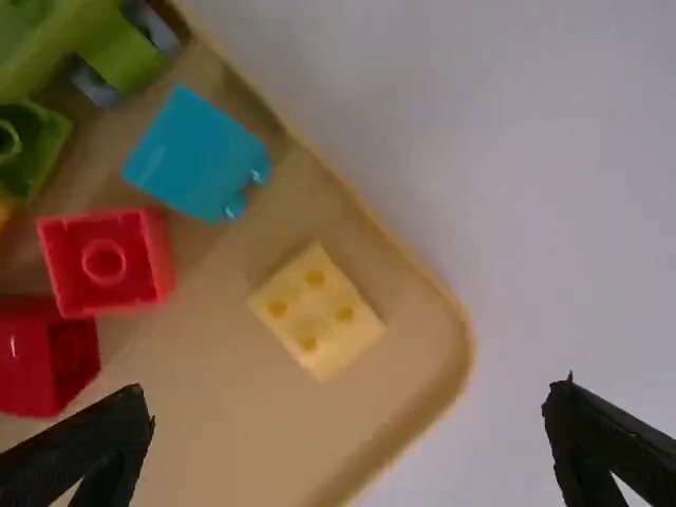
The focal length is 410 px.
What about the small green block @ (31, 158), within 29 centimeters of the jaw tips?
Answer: yes
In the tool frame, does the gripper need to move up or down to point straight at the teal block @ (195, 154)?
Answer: up
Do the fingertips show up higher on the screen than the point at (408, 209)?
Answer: no
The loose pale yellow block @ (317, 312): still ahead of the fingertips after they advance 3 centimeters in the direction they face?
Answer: yes
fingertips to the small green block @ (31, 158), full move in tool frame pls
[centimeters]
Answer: left: 10.4 centimeters, up: 4.3 centimeters, forward: 6.4 centimeters
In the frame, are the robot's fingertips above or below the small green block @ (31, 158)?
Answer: below
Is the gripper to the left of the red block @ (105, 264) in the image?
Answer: no
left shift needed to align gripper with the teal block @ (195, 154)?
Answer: yes
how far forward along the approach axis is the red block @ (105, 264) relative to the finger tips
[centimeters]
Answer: 4.9 centimeters
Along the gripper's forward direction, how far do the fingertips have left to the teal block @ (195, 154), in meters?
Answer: 0.056 meters
